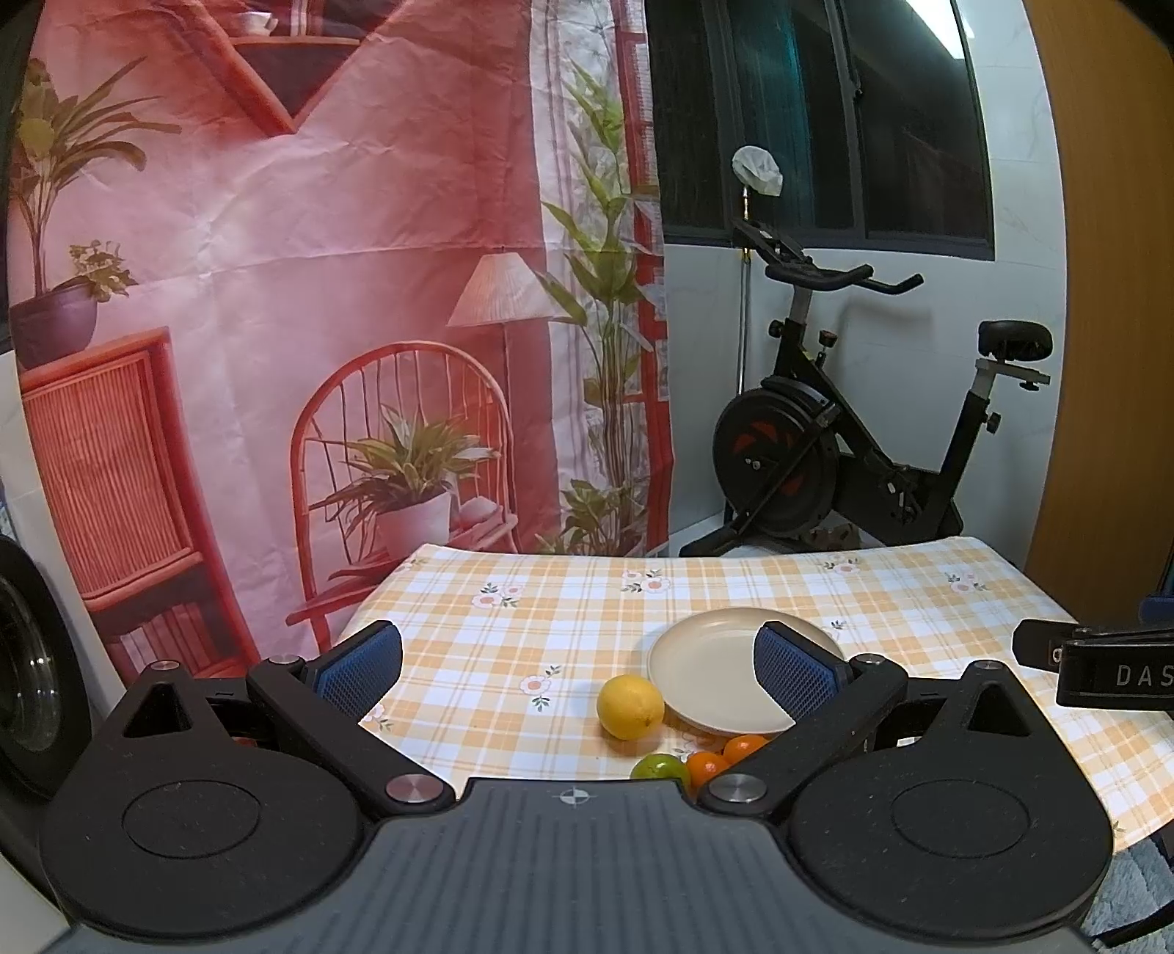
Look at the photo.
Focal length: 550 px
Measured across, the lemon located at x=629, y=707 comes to 0.05 m.
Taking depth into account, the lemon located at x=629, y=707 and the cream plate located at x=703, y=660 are 0.14 m apart.
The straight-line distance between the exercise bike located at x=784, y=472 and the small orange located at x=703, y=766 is 1.34 m.
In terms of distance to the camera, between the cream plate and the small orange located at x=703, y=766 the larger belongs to the cream plate.
